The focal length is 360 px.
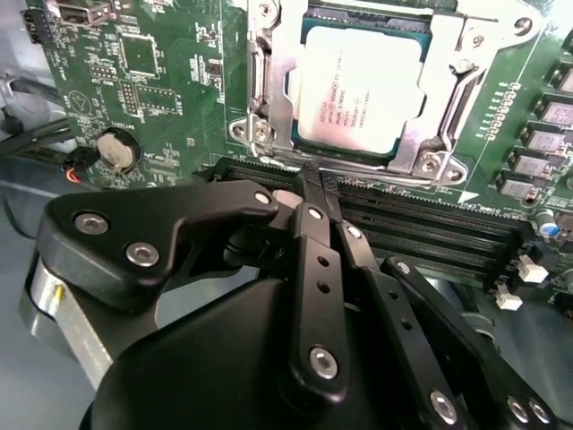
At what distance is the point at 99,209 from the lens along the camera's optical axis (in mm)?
76

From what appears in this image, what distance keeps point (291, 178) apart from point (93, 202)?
0.331ft

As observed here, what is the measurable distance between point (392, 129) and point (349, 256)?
55mm

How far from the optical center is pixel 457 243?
16.4 cm

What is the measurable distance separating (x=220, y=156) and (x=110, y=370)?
129mm

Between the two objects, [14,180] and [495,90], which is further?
[14,180]

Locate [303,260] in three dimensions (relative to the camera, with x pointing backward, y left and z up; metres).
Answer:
(-0.088, -0.004, -0.012)

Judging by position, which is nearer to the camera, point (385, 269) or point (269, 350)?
point (269, 350)

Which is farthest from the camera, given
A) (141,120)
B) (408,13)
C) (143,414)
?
(141,120)

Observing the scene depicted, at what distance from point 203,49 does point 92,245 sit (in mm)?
103

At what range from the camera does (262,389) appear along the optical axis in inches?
2.40

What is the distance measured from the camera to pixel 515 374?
88 millimetres

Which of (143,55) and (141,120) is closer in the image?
(143,55)

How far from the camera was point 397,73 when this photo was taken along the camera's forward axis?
0.121 m

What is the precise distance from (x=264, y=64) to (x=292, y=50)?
0.013 metres

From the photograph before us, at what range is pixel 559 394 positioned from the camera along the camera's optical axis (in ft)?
0.471

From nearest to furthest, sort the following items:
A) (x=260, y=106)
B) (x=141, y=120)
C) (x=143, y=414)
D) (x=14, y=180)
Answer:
1. (x=143, y=414)
2. (x=260, y=106)
3. (x=141, y=120)
4. (x=14, y=180)

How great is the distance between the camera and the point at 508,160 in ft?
0.442

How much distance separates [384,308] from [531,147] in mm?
88

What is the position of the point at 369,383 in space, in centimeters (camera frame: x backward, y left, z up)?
(-7.2, -1.7, -3.5)

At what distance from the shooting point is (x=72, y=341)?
6.8 cm

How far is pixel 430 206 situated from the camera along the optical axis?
0.520 feet

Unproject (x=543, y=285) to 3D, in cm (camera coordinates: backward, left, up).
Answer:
(-16.9, -12.4, -3.5)
